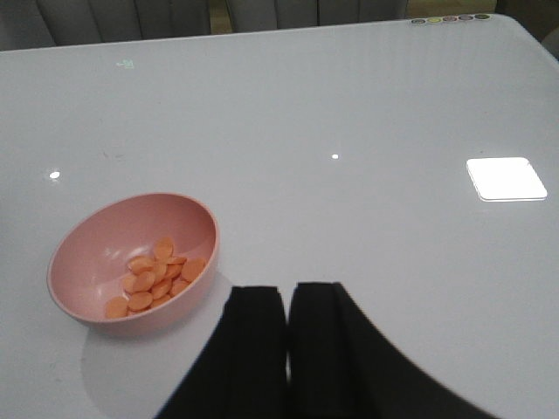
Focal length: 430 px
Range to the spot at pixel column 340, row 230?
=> Approx. 42.4 centimeters
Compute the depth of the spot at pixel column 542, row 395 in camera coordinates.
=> Approx. 29.3 centimeters
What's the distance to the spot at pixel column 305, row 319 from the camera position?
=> Approx. 10.0 centimeters
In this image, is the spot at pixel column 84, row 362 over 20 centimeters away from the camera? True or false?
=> True
